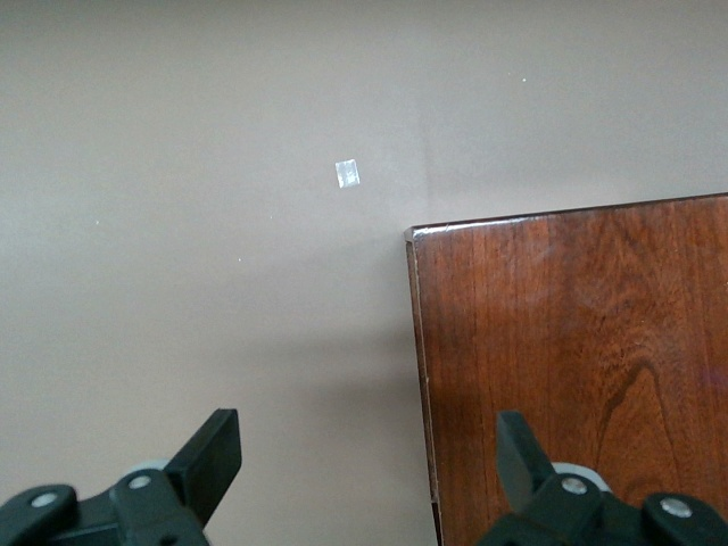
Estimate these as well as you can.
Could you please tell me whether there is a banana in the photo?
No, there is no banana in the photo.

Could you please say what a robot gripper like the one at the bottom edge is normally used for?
It is normally used for grasping and holding objects.

How far would I have to move to get from the spot at (x=569, y=363) to the spot at pixel (x=197, y=158) in a straight line? A rough figure will do.
about 0.46 meters

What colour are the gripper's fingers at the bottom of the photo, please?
Mostly black

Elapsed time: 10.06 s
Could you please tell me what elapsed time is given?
The elapsed time given is 10.06 s.

